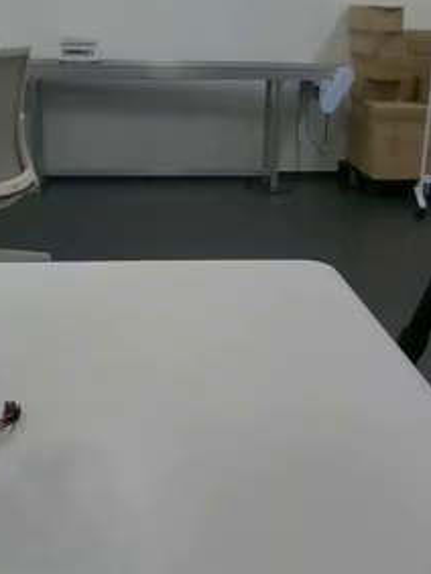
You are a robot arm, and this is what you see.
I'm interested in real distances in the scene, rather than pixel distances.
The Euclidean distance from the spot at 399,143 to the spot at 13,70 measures 2.55 m.
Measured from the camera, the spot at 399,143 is 4.77 m away.
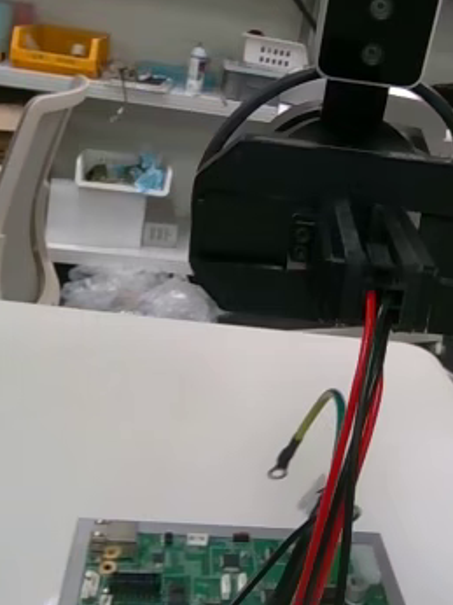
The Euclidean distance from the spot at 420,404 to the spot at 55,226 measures 2.00 m.
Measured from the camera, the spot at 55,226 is 2.68 m away.
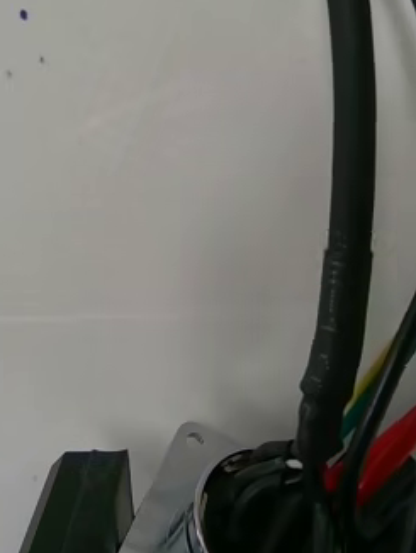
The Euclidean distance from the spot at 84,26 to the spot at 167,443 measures 0.08 m.
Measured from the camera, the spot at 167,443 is 0.13 m away.
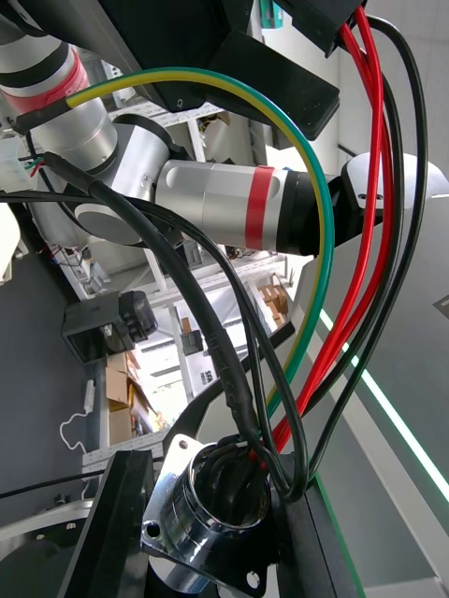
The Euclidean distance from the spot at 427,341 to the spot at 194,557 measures 0.14 m.
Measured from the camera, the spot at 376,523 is 0.14 m away.
